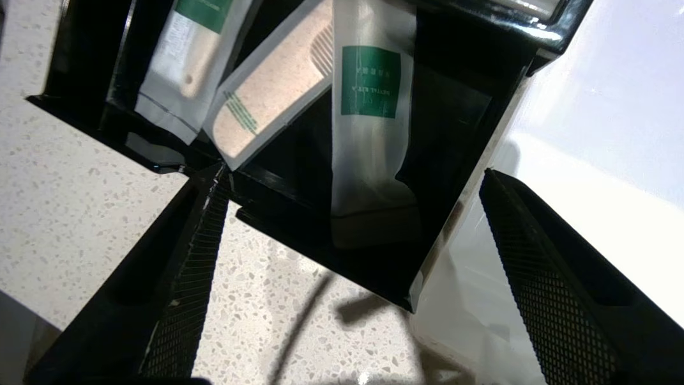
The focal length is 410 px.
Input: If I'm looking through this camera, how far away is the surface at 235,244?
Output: approximately 0.249 m
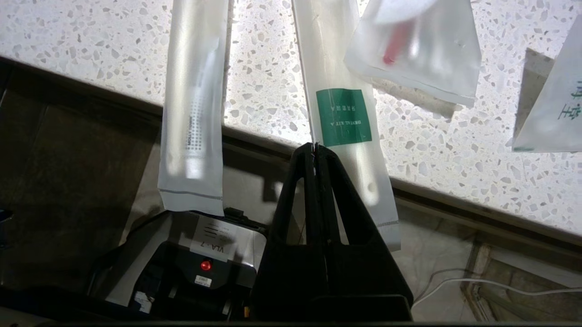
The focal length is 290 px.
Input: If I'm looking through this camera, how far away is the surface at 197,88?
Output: approximately 0.150 m
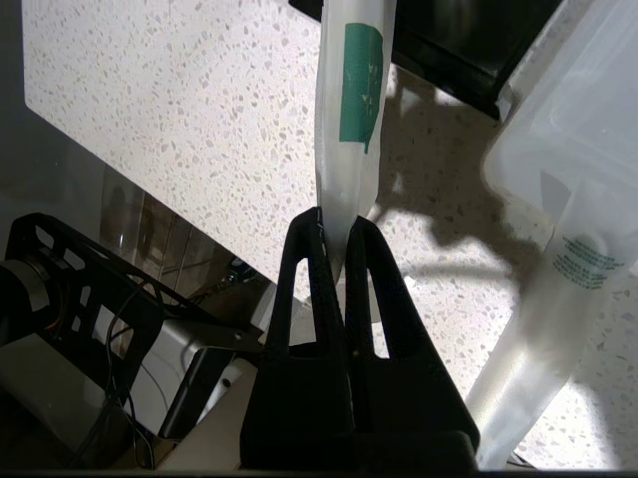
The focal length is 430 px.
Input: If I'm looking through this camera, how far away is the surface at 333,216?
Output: approximately 0.123 m
